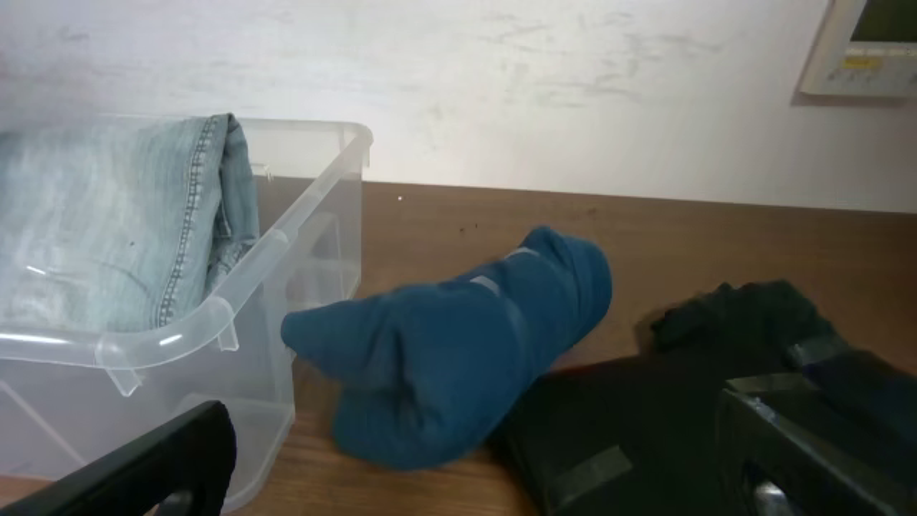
In the eye-in-hand camera, the up/down gap between the gripper's aim and the grey strip seen at [606, 465] is 10.7 centimeters down.
In the left-right direction, the grey strip seen at [606, 465] is displaced from the claw by 7.0 centimeters right.
The estimated depth of the grey strip seen at [606, 465] from the camera is 21.5 centimeters.
